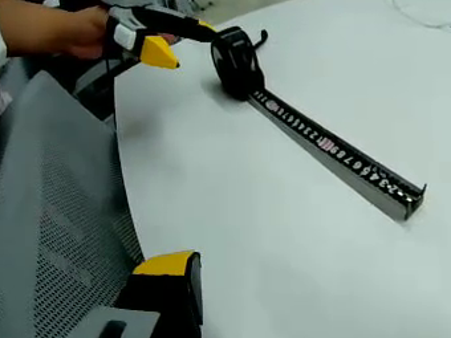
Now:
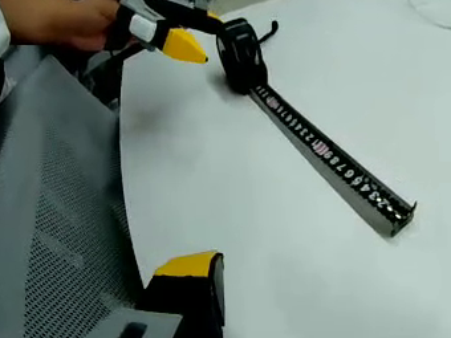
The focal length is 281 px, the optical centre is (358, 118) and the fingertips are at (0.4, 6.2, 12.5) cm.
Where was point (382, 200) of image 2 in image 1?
[392, 186]
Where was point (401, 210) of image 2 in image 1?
[412, 193]
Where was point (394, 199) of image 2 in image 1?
[404, 184]
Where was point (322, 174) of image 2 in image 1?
[330, 168]
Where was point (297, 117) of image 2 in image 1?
[299, 117]
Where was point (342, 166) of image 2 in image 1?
[350, 159]
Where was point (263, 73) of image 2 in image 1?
[259, 78]
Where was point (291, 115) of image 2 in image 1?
[292, 116]
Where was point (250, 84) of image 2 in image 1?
[247, 90]
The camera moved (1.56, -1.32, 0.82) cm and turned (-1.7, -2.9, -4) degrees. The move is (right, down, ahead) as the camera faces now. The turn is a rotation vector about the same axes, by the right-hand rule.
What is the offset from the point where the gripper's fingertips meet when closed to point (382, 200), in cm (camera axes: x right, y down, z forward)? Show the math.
In image 1: (392, 186)
Lens distortion: small
With the camera's turn undone = (392, 186) rotated by (1.7, 2.9, 4) degrees = (402, 180)
Disparity in x = 402 − 382 = 20 px
Pixels from centre = 402 − 358 = 44 px
Depth = (focal length × move right − pixels from centre × move ahead) / disparity = (281 × 1.56 − 44 × 0.82) / 20 = (438.36 − 36.08) / 20 = 402.28 / 20 = 20.1 cm
Right of the camera ≈ 1.8 cm
Down from the camera ≈ 6.1 cm
From the fingertips = (right, down, depth) − fingertips = (1.8, 6.1, 20.1) − (0.4, 6.2, 12.5) = (1.4, -0.1, 7.6) cm
Between the fingers? no
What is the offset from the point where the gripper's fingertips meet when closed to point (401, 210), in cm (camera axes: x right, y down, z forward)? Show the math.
In image 1: (412, 193)
Lens distortion: small
With the camera's turn undone = (412, 193) rotated by (1.7, 2.9, 4) degrees = (421, 189)
Disparity in y = 189 − 210 = -21 px
Pixels from centre = 189 − 118 = 71 px
Depth = (focal length × move down − pixels from centre × move ahead) / disparity = (281 × (-1.32) − 71 × 0.82) / (-21) = (-370.92 − 58.22) / (-21) = -429.14 / (-21) = 20.4 cm
Right of the camera ≈ 3.3 cm
Down from the camera ≈ 7.0 cm
From the fingertips = (right, down, depth) − fingertips = (3.3, 7.0, 20.4) − (0.4, 6.2, 12.5) = (2.9, 0.8, 7.9) cm
Between the fingers? no
